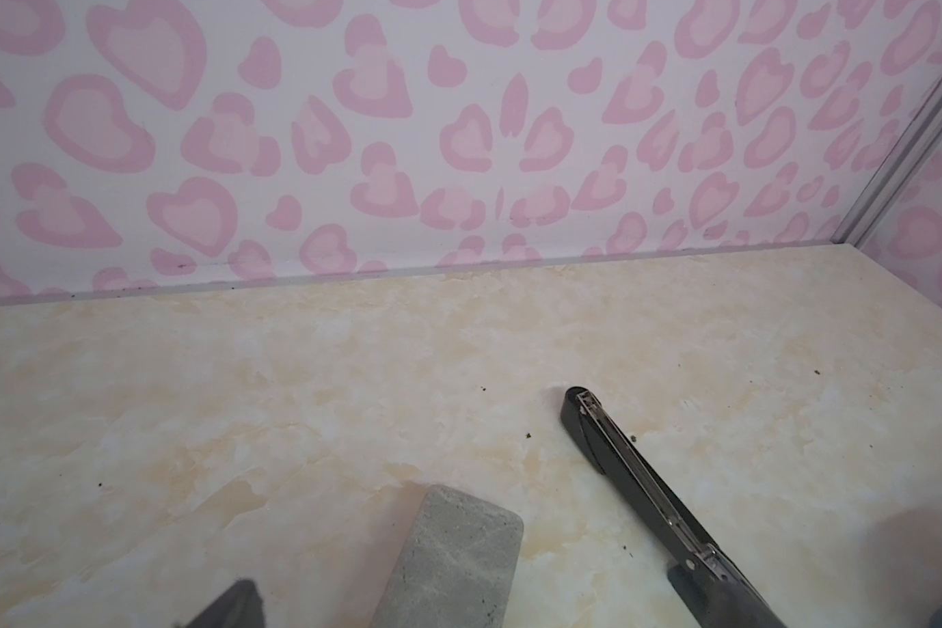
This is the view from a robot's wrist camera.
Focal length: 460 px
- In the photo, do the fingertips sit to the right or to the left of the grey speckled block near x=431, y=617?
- Right.
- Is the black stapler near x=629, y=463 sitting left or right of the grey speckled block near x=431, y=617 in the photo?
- Right.
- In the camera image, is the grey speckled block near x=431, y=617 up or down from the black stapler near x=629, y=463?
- Down.
